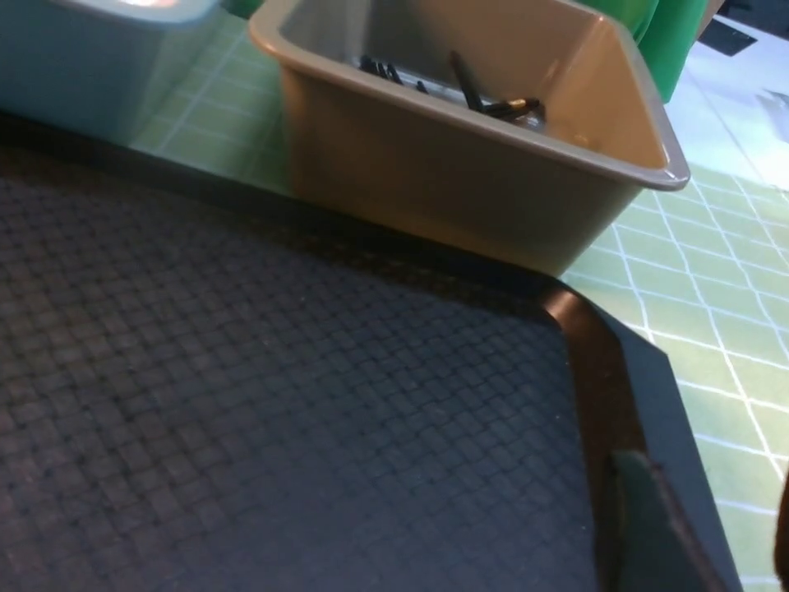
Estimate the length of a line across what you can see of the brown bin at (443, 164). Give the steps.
True span ≈ 20.6 cm
Edge pixels: (288, 138), (675, 138)
Span in pixels = 675 − 288 = 387 px
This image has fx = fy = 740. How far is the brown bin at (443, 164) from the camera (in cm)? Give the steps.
Distance = focal length × true span ÷ span in pixels = 740 × 20.6 ÷ 387 = 39.4 cm
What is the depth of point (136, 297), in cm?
31.7
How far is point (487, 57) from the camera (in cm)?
58.9
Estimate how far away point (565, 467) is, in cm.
30.5
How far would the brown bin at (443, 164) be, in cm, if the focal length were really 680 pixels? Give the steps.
Distance = focal length × true span ÷ span in pixels = 680 × 20.6 ÷ 387 = 36.2 cm
